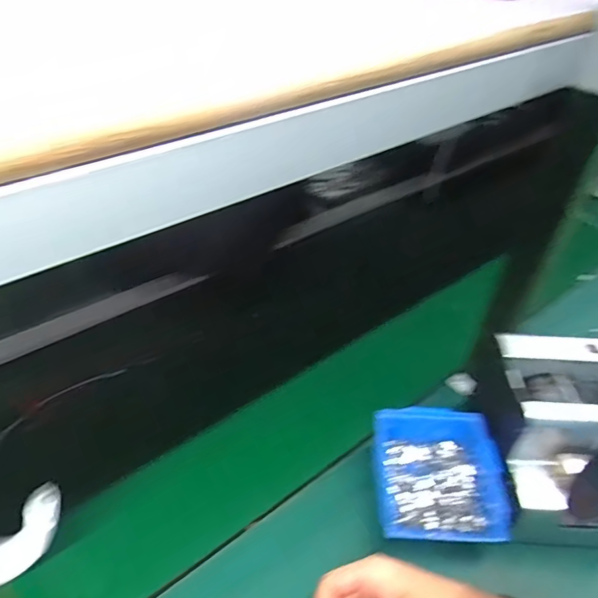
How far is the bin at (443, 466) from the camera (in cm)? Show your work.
Edge pixels: (374, 474), (507, 475)
Real span: about 15.2 cm
Span in pixels = sqrt((507 - 374)^2 + (475 - 474)^2) = 133 px
Focal length: about 480 px
Distance = focal length * real span / span in pixels = 480 * 15.2 / 133 = 54.9 cm
